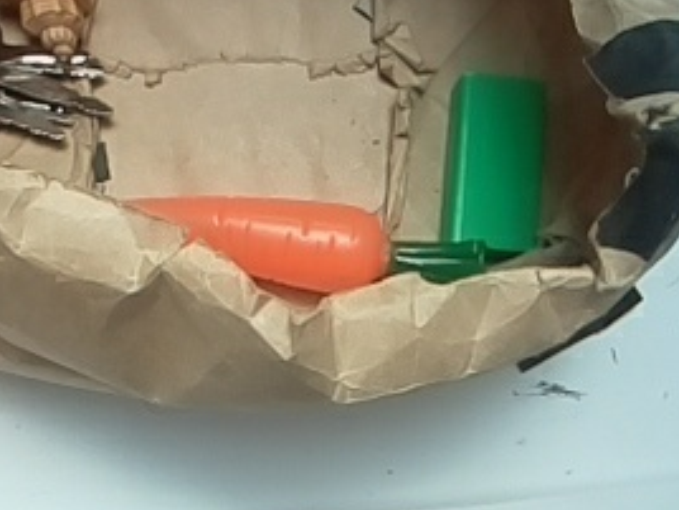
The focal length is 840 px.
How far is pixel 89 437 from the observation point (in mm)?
273

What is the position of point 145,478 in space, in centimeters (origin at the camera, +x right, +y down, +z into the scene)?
(-6.4, 7.5, 27.4)

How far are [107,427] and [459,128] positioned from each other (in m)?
0.155

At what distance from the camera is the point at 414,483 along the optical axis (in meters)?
0.296

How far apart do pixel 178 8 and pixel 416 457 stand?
0.583 feet

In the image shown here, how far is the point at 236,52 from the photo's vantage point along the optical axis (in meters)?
0.304

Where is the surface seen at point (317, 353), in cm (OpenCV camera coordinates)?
(-0.4, 2.2, 19.1)

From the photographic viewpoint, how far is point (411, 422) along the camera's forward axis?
0.299m

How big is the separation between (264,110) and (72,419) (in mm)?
126

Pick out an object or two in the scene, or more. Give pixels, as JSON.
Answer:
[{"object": "paper bag", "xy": [1, 315]}]

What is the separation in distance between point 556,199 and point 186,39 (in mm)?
136

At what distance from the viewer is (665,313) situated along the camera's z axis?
13.09 inches

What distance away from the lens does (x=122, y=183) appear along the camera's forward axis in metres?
0.282

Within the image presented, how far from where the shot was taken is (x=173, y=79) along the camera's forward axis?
0.970 ft

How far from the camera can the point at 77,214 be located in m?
0.183
